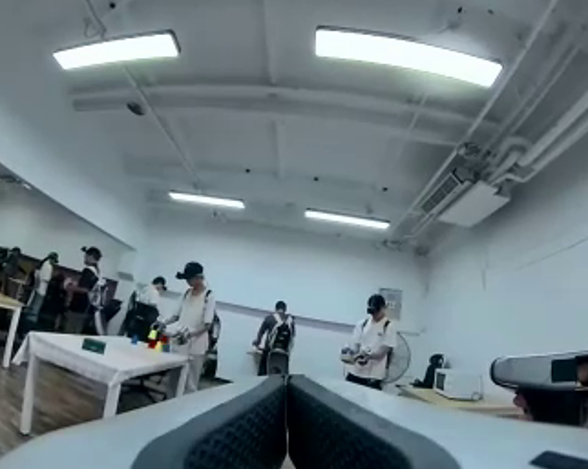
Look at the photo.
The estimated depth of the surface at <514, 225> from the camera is 3.2 m.
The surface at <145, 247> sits 6.1 m from the camera.
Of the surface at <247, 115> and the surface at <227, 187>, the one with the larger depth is the surface at <227, 187>.
